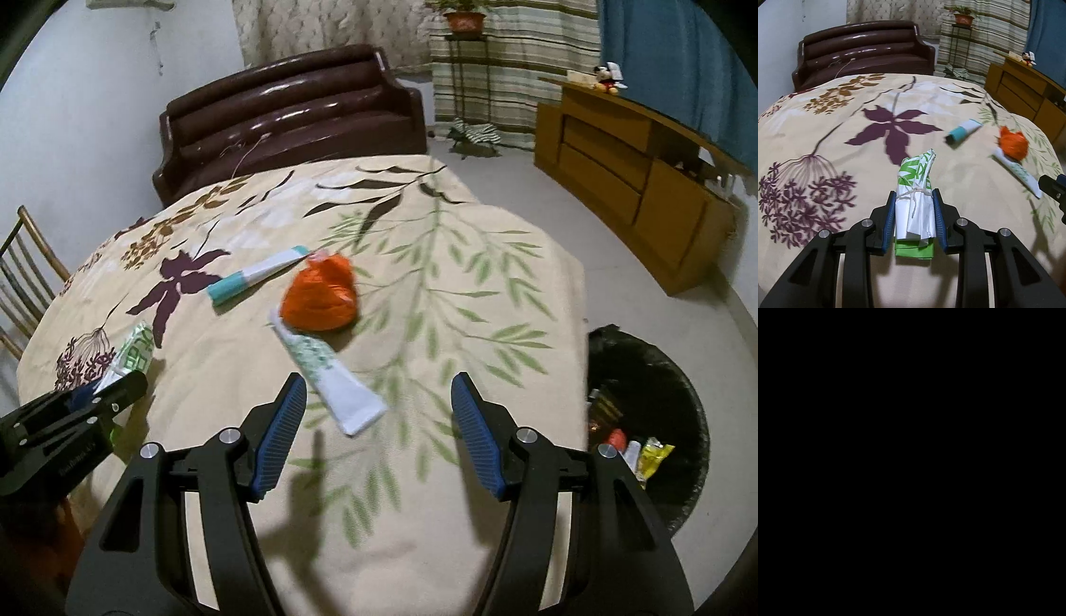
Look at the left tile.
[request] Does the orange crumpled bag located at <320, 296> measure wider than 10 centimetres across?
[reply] Nope.
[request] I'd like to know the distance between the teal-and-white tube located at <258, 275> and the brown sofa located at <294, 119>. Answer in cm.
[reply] 214.3
